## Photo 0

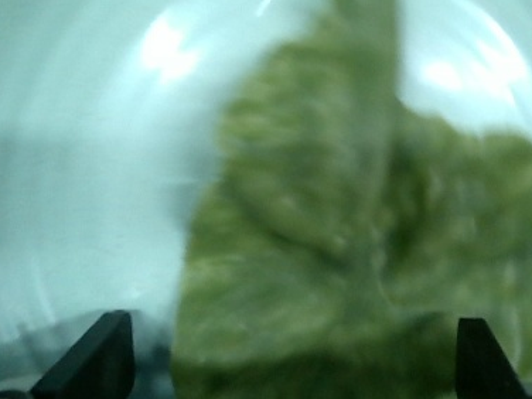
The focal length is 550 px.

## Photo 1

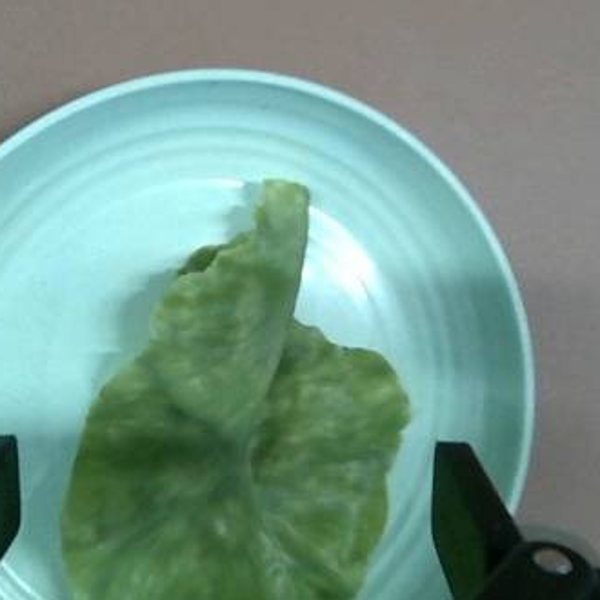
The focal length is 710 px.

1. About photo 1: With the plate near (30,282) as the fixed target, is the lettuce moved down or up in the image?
up
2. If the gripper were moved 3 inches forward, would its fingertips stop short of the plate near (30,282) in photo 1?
no
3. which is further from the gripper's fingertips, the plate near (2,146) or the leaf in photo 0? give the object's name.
the plate
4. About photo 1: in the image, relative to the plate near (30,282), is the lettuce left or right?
right
